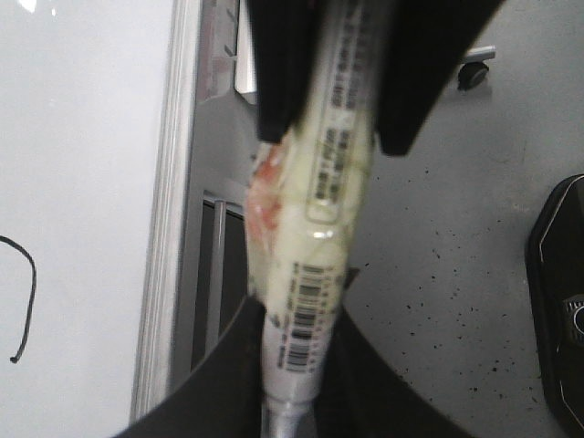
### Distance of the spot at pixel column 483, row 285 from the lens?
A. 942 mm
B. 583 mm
A

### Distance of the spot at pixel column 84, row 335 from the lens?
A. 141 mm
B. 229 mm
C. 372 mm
B

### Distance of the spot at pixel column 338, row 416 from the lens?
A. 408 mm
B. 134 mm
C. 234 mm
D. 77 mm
D

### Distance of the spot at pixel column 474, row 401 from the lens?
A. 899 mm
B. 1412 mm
A

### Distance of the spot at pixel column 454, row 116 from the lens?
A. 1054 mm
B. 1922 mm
A

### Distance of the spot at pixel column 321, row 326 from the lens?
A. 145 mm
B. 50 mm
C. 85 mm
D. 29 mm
C

